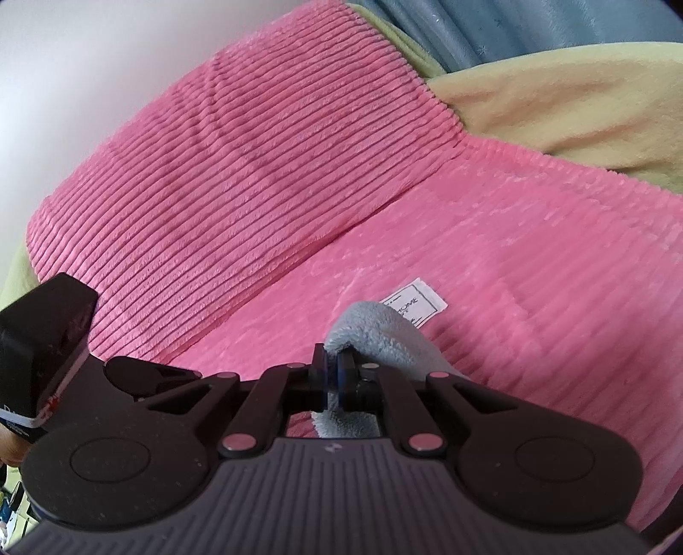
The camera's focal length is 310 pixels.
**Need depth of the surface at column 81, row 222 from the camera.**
From the lens, the surface at column 81, row 222 is about 46.7 centimetres away.

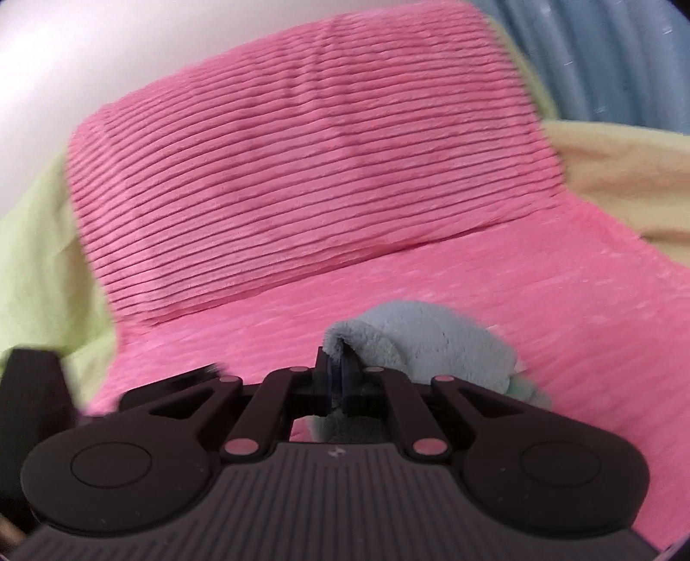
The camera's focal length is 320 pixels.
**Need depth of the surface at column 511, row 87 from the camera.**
From the lens, the surface at column 511, row 87 is about 44.7 centimetres away.

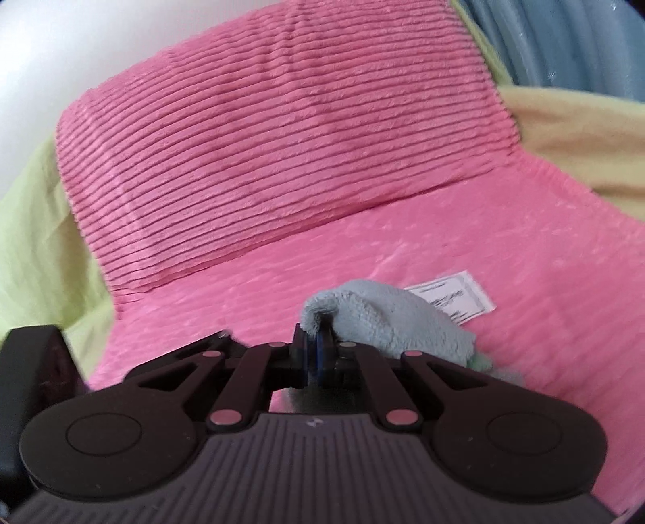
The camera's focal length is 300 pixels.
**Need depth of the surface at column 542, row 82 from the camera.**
From the lens, the surface at column 542, row 82 is about 41.5 centimetres away.

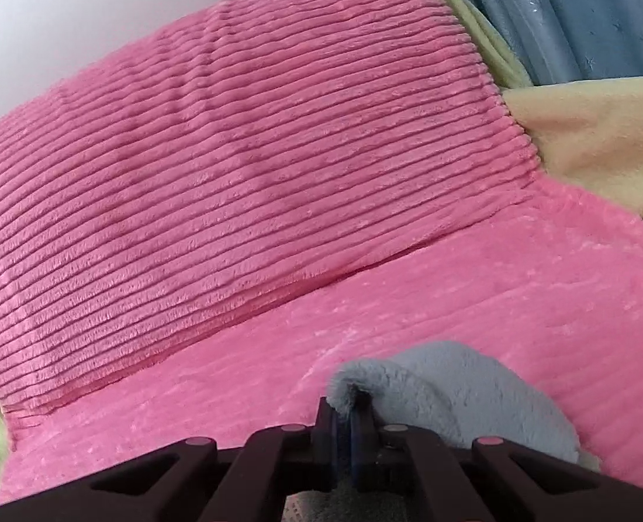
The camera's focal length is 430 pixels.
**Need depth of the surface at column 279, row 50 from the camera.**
From the lens, the surface at column 279, row 50 is about 54.6 centimetres away.

